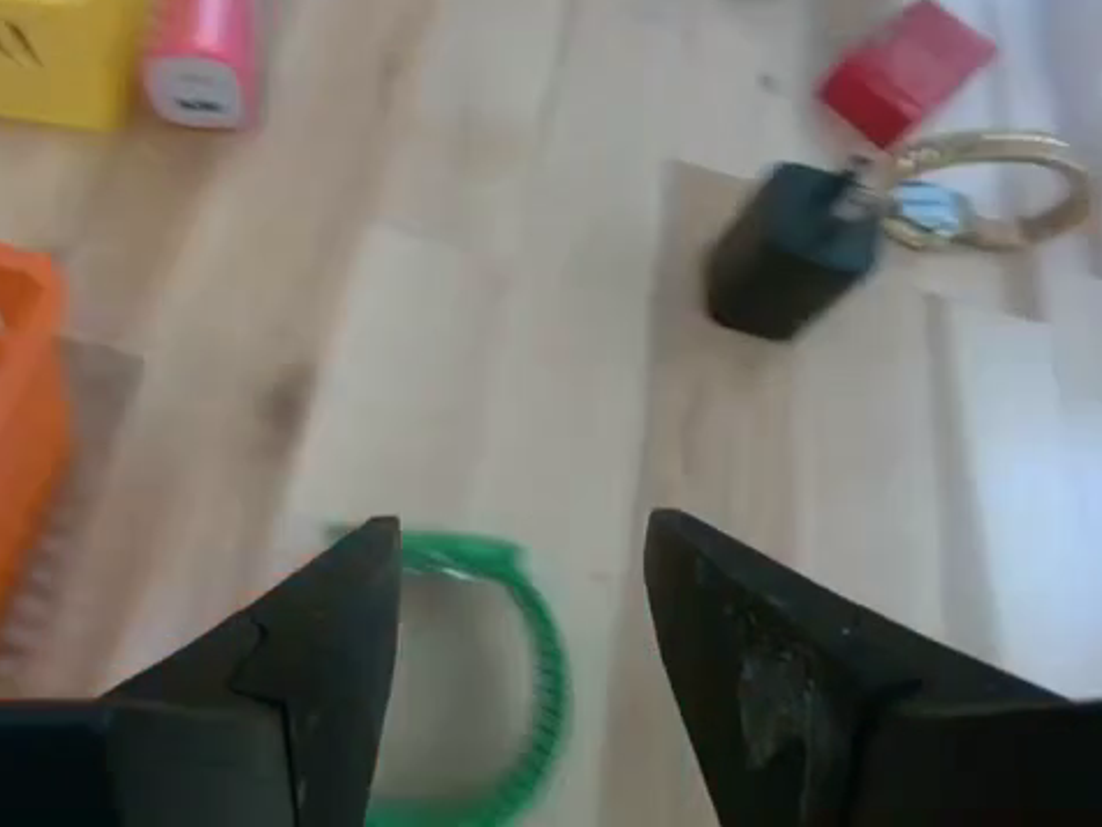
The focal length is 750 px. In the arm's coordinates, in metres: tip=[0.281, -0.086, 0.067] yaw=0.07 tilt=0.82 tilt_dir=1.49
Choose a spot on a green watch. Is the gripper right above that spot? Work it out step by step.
Green watch: at (503, 654)
Spot straight below the gripper: (456, 641)
Error right in the image: about 0.011 m
Error up in the image: about -0.003 m
Image right, in the arm's axes = (cos(yaw), sin(yaw)) = (cos(0.07), sin(0.07)) = (0.998, 0.070)
Image up, in the arm's axes = (-sin(yaw), cos(yaw)) = (-0.070, 0.998)
Move = error right * image right + error up * image up = 0.011 * (0.998, 0.070) + (-0.003) * (-0.070, 0.998) = (0.011, -0.002) m
Target = tip + move = (0.281, -0.086) + (0.011, -0.002) = (0.292, -0.088) m
Length of the move = sqrt(0.011^2 + (-0.002)^2) = 0.011 m
Lined up (within 0.02 m)? 0.011 < 0.02, so yes
